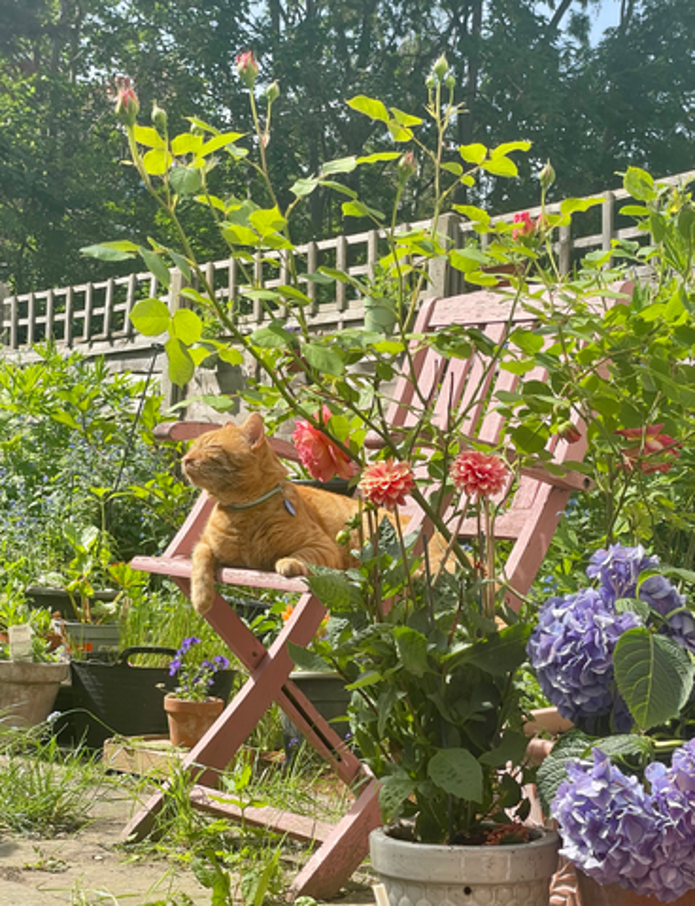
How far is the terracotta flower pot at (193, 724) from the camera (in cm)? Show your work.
Opposite edges: (163, 708), (223, 708)
Physical size ~ 16.2 cm
Size in the image = 223 - 163 = 60 px
Focal length ~ 1030 px
Distance = focal length * physical size / size in the image = 1030 * 16.2 / 60 = 278.1 cm
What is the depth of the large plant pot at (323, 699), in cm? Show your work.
Opposite edges: (294, 671), (294, 756)
Physical size ~ 23.7 cm
Size in the image = 756 - 671 = 85 px
Distance = focal length * physical size / size in the image = 1030 * 23.7 / 85 = 287.2 cm
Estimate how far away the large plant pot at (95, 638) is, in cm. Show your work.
Opposite edges: (64, 641), (119, 641)
Physical size ~ 19.8 cm
Size in the image = 119 - 64 = 55 px
Distance = focal length * physical size / size in the image = 1030 * 19.8 / 55 = 370.8 cm
